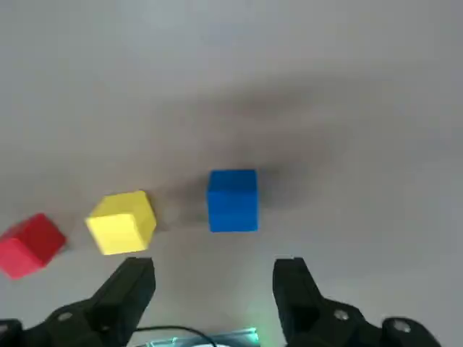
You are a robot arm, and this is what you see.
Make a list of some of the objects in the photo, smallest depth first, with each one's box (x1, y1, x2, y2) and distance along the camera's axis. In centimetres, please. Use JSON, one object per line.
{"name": "blue cube", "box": [207, 170, 258, 232], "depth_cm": 27.0}
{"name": "yellow cube", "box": [86, 191, 156, 255], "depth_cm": 28.5}
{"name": "red cube", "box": [0, 213, 66, 279], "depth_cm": 30.4}

